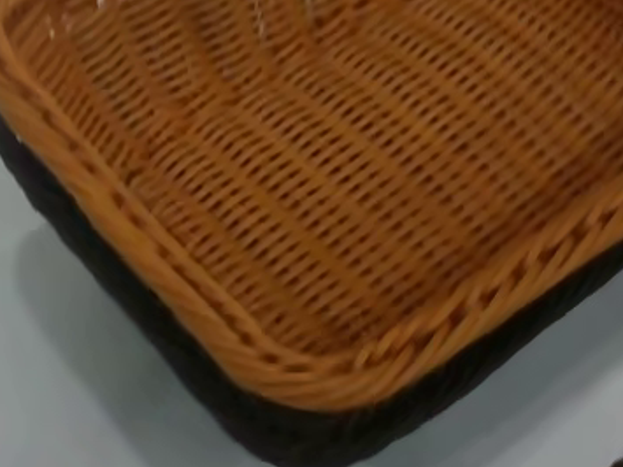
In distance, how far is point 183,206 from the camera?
0.454 metres

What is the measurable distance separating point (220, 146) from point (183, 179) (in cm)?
2.5

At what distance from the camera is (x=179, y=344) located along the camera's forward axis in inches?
14.02

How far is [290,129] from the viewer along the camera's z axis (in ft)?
1.610

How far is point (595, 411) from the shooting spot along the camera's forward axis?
0.465 m

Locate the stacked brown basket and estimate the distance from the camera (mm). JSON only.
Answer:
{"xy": [402, 127], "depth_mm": 499}

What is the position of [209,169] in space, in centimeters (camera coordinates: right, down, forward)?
(-4.4, -2.8, 47.0)

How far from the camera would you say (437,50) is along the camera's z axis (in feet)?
1.721

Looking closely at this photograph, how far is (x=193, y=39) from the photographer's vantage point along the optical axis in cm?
46.5

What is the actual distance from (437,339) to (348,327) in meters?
0.125

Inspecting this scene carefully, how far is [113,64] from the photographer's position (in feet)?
1.426

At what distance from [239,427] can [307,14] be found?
22.9cm

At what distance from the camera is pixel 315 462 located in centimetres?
35.3

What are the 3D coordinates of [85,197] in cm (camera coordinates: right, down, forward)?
(-7.0, -1.1, 33.0)

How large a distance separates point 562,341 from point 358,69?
157mm
